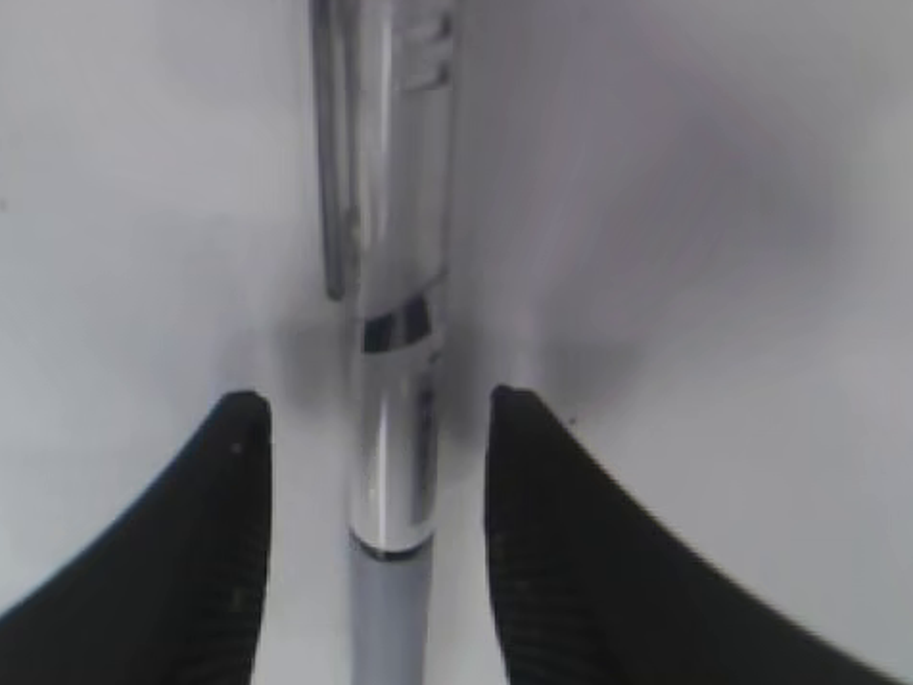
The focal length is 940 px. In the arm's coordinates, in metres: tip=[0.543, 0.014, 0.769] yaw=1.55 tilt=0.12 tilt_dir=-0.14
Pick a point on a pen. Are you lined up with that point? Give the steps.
Pen: pixel (397, 265)
Where the gripper would land: (378, 461)
Gap right in the image ≈ 0.001 m
Gap up in the image ≈ 0.030 m
Image right, in the arm's axes = (cos(yaw), sin(yaw)) = (cos(1.55), sin(1.55)) = (0.021, 1.000)
Image up, in the arm's axes = (-sin(yaw), cos(yaw)) = (-1.000, 0.021)
Move = gap right × image right + gap up × image up = 0.001 × (0.021, 1.000) + 0.030 × (-1.000, 0.021) = (-0.030, 0.002) m
Goal = tip + move = (0.543, 0.014) + (-0.030, 0.002) = (0.513, 0.016) m
Distance to move = √((-0.030)² + 0.002²) = 0.030 m
Lined up (within 0.02 m)? 0.030 ≥ 0.02, so no
